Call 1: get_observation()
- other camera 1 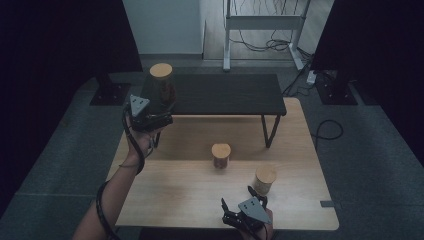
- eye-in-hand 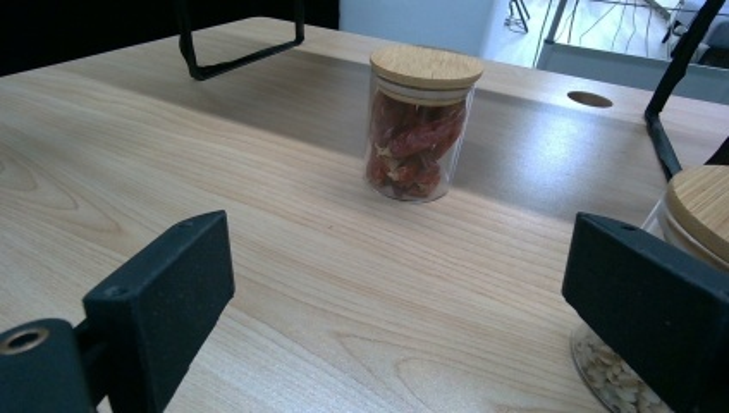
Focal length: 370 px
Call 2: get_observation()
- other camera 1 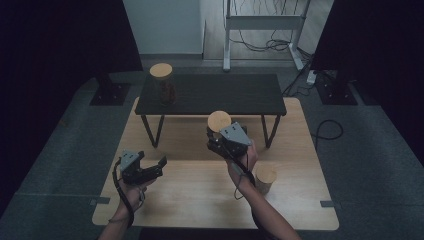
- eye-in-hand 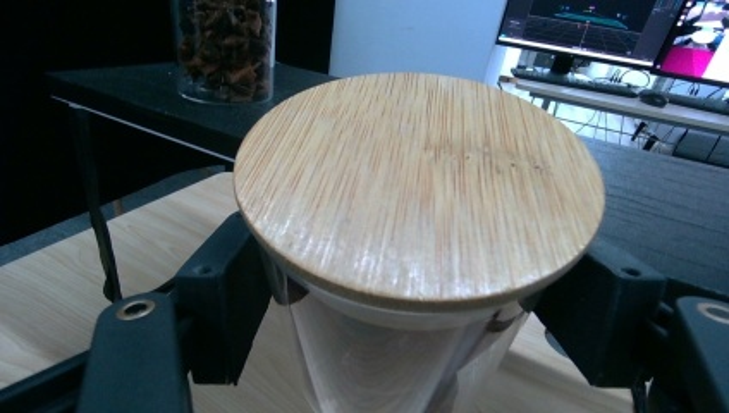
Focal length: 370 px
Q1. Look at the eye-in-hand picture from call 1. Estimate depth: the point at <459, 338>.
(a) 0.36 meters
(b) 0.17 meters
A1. (b) 0.17 meters

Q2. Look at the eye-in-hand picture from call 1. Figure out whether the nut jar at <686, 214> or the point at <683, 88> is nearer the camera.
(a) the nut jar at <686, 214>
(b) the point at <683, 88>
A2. (a) the nut jar at <686, 214>

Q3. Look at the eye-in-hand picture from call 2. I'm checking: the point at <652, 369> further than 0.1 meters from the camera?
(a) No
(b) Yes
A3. (a) No

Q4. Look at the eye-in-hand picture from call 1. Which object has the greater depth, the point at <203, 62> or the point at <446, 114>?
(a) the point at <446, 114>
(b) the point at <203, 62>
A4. (b) the point at <203, 62>

